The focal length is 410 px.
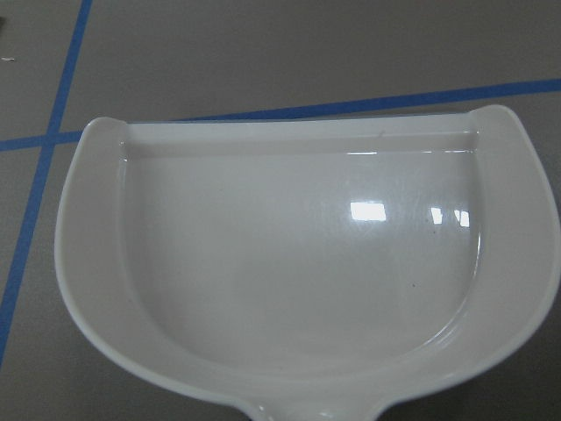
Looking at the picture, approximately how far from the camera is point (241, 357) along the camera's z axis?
0.21m

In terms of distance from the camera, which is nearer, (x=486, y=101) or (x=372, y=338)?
(x=372, y=338)

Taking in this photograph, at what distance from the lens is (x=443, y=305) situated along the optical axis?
20.6 centimetres

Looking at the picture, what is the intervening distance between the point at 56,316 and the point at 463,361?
8.68 inches

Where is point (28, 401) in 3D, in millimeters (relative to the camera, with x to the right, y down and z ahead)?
(-138, 103, 221)

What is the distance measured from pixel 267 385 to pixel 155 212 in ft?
0.39

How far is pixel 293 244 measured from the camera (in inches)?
8.90

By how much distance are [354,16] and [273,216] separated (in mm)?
178

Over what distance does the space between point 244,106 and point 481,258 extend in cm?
18.0

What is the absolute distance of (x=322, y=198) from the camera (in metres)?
0.23

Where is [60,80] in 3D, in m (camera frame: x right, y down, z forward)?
(-0.178, -0.107, 0.327)

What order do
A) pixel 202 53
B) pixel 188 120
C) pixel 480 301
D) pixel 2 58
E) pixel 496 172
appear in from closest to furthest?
pixel 480 301
pixel 496 172
pixel 188 120
pixel 202 53
pixel 2 58

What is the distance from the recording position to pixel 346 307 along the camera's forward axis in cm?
21.0

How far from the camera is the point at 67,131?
302 millimetres

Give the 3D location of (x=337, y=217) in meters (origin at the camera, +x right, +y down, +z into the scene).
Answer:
(0.032, 0.003, 0.230)

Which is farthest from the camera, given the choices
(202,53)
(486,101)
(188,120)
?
(202,53)

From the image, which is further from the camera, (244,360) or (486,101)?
(486,101)

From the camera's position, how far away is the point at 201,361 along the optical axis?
205mm

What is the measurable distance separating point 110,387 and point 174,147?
141 millimetres

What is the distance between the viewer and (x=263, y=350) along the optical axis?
206 mm

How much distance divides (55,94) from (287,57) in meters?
0.18

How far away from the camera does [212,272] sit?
226mm

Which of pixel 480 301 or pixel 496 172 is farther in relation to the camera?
pixel 496 172
